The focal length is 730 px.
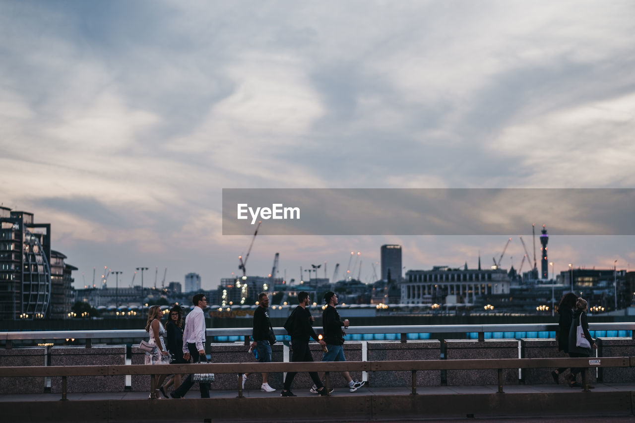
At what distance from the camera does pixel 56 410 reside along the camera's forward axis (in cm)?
1519

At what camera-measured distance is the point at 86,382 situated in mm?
17828

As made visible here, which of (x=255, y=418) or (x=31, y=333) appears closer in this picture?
(x=255, y=418)

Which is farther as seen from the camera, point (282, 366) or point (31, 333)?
point (31, 333)

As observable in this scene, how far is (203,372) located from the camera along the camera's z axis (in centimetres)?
1525

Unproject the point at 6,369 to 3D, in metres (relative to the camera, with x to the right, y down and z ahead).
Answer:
(-6.32, 3.20, 14.74)

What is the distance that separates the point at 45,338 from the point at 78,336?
865 mm

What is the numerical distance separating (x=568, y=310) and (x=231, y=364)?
29.9 feet

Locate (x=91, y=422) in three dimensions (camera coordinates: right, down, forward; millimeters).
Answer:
(-4708, 4393, 15086)

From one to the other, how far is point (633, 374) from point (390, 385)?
6.58 m

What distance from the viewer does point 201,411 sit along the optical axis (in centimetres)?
1533

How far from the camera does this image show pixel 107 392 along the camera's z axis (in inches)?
698

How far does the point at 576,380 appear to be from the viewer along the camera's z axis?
18891mm

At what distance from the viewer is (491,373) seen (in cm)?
1872

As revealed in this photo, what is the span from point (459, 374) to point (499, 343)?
158 cm

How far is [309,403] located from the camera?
15609mm

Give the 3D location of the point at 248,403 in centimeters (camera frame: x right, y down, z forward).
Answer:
(-146, 409, 1542)

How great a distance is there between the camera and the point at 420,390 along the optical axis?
17359mm

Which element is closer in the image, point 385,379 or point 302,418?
point 302,418

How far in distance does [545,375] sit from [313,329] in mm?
6202

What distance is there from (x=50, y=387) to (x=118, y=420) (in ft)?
12.2
